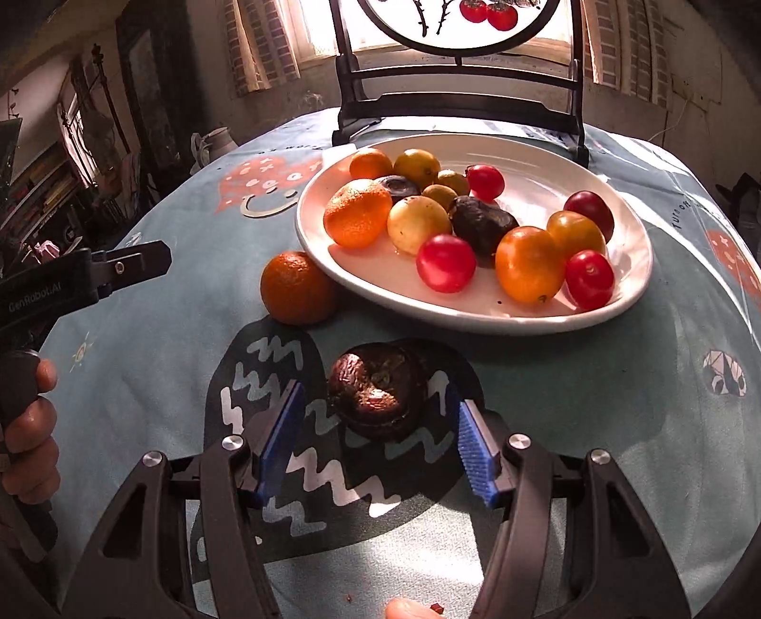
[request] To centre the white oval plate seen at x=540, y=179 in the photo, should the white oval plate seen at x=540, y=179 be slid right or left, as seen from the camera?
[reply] left
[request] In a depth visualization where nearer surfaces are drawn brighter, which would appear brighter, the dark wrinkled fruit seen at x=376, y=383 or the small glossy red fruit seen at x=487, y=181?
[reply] the dark wrinkled fruit
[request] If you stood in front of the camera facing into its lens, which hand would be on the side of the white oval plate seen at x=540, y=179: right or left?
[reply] left
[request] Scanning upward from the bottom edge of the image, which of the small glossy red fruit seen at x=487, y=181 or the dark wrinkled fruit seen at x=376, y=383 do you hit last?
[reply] the small glossy red fruit
